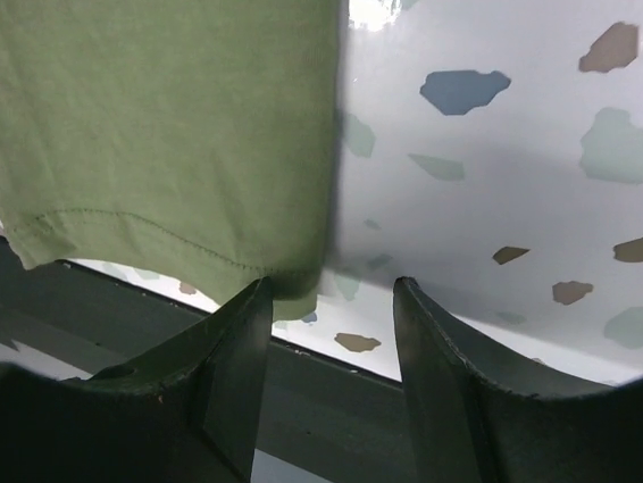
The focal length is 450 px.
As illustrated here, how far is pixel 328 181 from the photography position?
0.13 m

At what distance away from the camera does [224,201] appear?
14.5 centimetres

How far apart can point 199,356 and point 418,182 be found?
0.07 metres

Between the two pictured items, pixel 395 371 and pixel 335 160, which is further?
pixel 395 371

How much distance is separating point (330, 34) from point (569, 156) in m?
0.06

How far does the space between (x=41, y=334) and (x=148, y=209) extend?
0.668 ft

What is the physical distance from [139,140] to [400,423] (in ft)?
0.51

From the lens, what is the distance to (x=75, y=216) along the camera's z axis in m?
0.17

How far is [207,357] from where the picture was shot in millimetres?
84

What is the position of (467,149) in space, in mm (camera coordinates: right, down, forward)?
(37, -23, 110)

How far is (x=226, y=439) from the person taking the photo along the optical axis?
90mm

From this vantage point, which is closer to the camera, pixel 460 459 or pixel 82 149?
pixel 460 459

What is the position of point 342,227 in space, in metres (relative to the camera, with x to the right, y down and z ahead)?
(0.007, -0.004, 0.143)

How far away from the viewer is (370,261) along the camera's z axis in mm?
148

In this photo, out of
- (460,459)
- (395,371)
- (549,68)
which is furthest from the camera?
(395,371)

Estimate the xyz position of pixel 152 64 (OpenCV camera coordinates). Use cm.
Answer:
(-4.7, -4.9, 12.5)

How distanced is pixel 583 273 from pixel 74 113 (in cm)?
16.2

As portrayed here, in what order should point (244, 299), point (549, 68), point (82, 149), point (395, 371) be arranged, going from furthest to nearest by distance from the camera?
point (395, 371) > point (82, 149) > point (244, 299) > point (549, 68)

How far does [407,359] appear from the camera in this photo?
0.403 ft

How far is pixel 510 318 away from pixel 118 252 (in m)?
0.15

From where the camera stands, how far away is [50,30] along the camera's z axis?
129 mm

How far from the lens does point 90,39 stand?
0.417ft

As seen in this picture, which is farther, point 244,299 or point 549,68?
point 244,299
